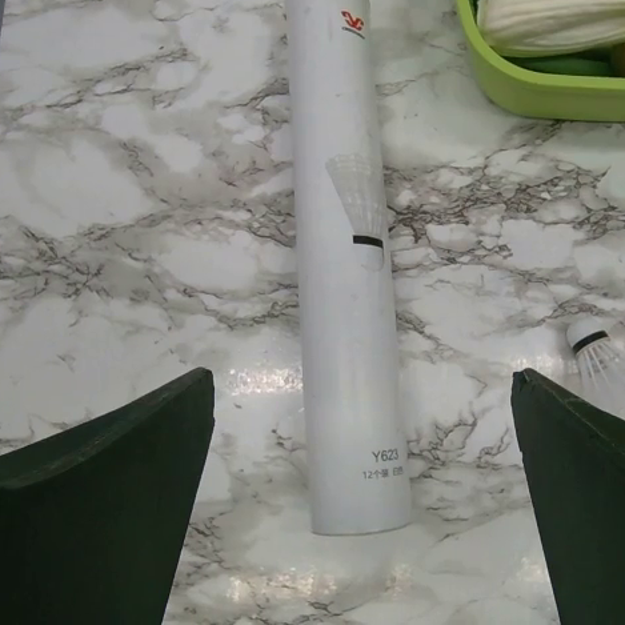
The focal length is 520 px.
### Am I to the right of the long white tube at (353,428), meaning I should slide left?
Yes

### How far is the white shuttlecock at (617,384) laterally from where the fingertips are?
7.0 in to the right

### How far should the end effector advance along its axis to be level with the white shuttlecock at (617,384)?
4.9 in

